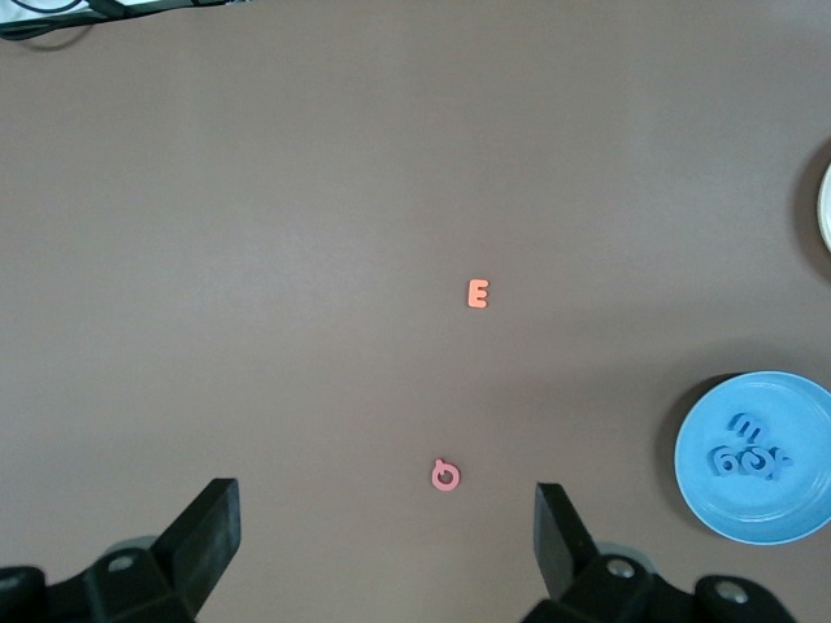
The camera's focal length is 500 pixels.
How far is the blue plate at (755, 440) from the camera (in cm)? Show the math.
True size ≈ 19.6 cm
Opposite edges: (753, 373), (753, 543)
Size in the image = 543 - 373 = 170 px
Depth = focal length × true size / size in the image = 500 × 19.6 / 170 = 57.6 cm
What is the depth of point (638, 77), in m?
0.565
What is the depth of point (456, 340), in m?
0.593
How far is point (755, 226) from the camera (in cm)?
56.6
